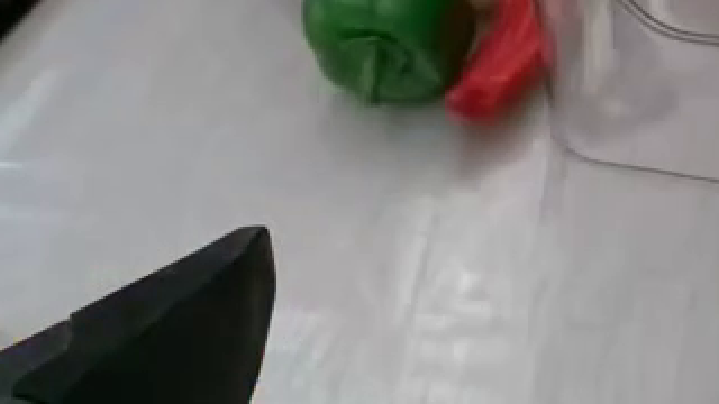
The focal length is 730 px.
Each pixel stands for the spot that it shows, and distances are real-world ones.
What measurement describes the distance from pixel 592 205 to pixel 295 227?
12.9 centimetres

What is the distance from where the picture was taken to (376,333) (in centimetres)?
28.8

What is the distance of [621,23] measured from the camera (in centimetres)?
36.9

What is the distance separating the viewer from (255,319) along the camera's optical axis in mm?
102

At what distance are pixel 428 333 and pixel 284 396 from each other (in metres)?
0.06

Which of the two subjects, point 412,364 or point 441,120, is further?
point 441,120

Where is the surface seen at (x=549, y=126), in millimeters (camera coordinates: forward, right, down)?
(335, 90, -35)

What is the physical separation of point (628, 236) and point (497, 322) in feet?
0.22

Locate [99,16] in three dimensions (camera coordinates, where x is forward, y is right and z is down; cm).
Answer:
(46.3, -15.8, -11.5)

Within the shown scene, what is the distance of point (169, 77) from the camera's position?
0.41 metres

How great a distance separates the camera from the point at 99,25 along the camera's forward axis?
1.502ft

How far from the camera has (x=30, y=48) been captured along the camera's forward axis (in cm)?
45.5

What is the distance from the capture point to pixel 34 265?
0.35 m

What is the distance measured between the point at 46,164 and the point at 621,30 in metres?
0.30

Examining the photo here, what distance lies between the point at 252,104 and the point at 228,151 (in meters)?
0.03

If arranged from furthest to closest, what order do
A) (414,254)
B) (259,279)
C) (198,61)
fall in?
(198,61)
(414,254)
(259,279)

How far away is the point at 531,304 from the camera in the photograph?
0.28 meters

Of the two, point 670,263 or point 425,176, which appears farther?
point 425,176

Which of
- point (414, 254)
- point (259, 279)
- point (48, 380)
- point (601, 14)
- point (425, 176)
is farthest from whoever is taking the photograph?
point (601, 14)

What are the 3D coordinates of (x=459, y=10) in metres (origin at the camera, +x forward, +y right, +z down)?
(0.334, 0.047, -0.091)

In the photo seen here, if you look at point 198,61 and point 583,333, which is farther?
point 198,61

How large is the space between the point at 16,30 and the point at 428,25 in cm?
28.6

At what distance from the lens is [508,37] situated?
0.33 meters
